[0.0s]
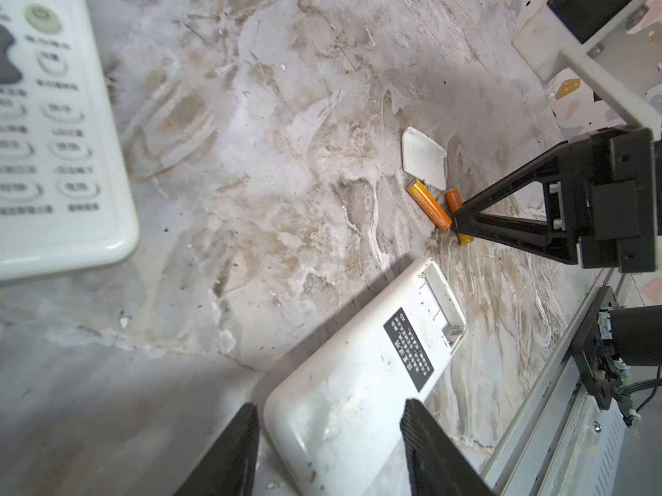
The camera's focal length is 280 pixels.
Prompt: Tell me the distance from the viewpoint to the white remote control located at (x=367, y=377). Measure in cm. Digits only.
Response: 12.3

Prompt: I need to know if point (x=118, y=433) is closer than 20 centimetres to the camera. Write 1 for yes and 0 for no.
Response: 1

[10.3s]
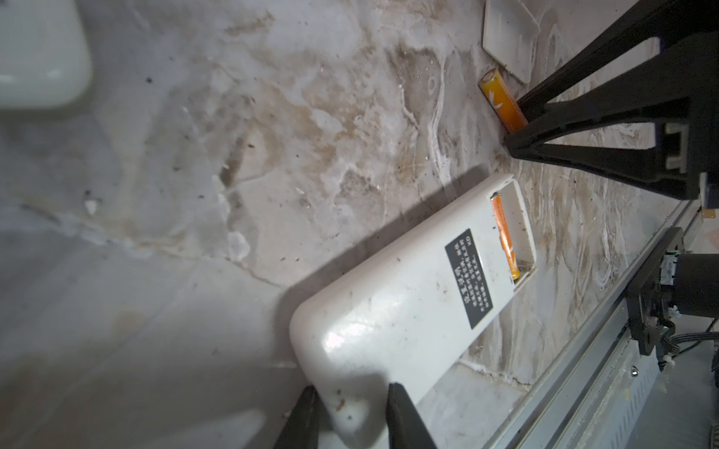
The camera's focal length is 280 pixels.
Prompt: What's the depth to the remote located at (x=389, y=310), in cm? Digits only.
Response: 9.5

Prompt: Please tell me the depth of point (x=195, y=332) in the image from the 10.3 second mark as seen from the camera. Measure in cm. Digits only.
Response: 7.9

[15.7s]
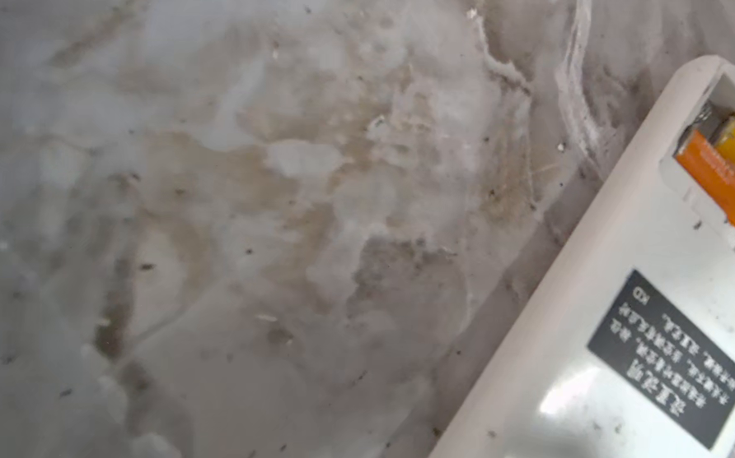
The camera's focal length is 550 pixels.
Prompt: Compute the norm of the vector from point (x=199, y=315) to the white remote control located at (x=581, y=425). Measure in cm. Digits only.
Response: 7.1

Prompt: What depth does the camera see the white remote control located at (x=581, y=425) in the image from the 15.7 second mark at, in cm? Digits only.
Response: 9.7

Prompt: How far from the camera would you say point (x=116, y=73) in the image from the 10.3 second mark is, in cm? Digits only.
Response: 7.5

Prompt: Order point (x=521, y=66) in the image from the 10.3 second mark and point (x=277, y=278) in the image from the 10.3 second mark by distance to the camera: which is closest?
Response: point (x=277, y=278) in the image from the 10.3 second mark

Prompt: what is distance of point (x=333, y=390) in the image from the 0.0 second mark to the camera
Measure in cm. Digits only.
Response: 11.3

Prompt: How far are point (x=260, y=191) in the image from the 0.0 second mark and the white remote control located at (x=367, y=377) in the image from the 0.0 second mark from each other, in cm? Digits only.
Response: 9.7

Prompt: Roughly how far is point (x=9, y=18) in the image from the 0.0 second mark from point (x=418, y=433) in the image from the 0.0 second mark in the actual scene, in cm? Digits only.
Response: 16.3

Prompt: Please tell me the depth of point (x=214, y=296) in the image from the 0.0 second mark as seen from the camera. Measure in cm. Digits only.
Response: 11.5

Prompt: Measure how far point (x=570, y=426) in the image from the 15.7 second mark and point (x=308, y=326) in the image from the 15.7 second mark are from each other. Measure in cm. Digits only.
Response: 5.2

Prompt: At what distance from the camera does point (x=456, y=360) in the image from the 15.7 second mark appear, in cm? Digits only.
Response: 11.3

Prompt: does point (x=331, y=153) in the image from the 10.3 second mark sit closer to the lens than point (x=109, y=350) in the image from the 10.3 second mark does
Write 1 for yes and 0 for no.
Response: 0

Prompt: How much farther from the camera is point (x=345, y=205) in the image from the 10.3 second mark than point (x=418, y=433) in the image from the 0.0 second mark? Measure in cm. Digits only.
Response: 3.4

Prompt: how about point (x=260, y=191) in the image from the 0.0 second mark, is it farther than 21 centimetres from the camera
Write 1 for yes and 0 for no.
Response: 0

